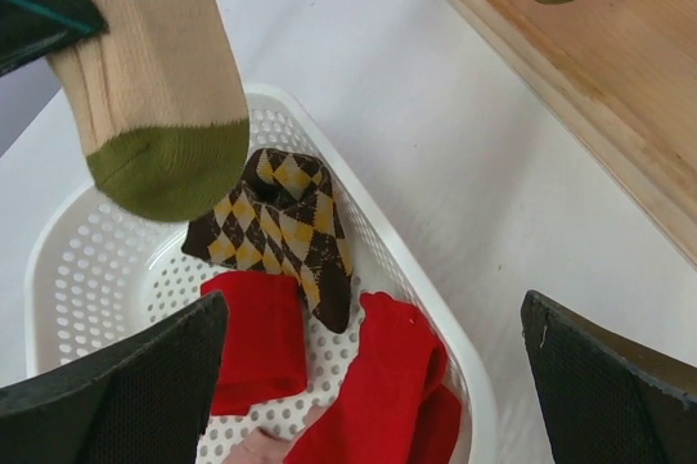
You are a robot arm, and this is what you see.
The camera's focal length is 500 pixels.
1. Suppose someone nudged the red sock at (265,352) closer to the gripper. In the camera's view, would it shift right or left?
Right.
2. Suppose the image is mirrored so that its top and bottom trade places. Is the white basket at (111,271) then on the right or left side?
Left.
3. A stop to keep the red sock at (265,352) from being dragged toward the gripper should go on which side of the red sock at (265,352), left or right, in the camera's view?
Right.
